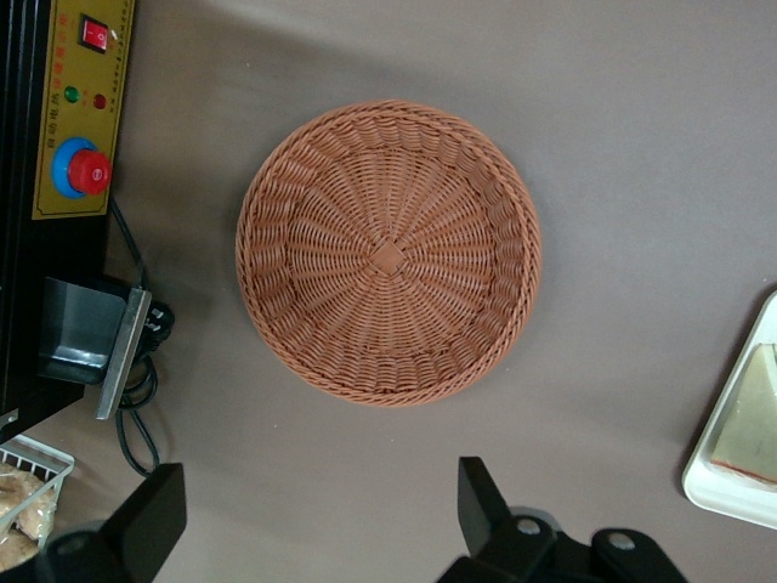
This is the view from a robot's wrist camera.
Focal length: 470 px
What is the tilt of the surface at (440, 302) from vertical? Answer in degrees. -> About 90 deg.
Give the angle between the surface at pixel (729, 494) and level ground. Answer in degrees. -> About 2 deg.
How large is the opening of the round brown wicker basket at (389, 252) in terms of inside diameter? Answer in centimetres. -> About 28 cm.
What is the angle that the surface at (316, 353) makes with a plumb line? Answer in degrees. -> About 37 deg.
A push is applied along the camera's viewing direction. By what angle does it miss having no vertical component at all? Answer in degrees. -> About 76 deg.
